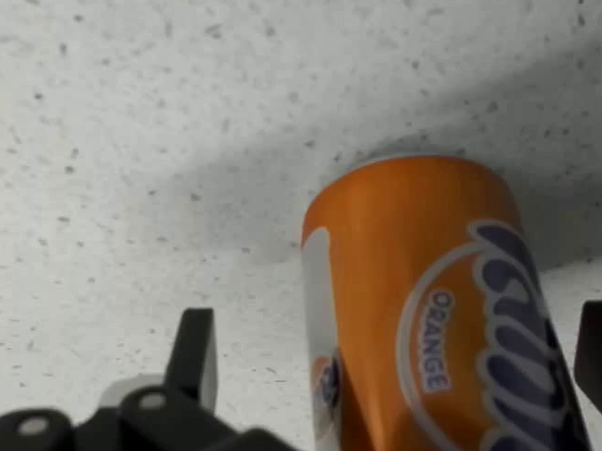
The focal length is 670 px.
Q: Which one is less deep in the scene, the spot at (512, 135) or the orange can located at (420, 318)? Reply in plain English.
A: Out of the spot at (512, 135) and the orange can located at (420, 318), closest to the camera is the orange can located at (420, 318).
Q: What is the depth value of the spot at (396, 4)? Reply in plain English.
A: The spot at (396, 4) has a depth from the camera of 5.6 in.
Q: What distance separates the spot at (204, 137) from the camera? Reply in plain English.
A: The spot at (204, 137) lies at roughly 6.6 in from the camera.
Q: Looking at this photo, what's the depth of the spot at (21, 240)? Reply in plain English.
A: From where the picture was taken, the spot at (21, 240) is about 7.7 in away.
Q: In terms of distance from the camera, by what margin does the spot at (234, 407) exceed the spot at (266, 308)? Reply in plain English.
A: Seen from the camera, the spot at (234, 407) lies further off than the spot at (266, 308) by about 2.0 in.
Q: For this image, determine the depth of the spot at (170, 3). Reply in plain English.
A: The range from the camera to the spot at (170, 3) is 5.5 in.
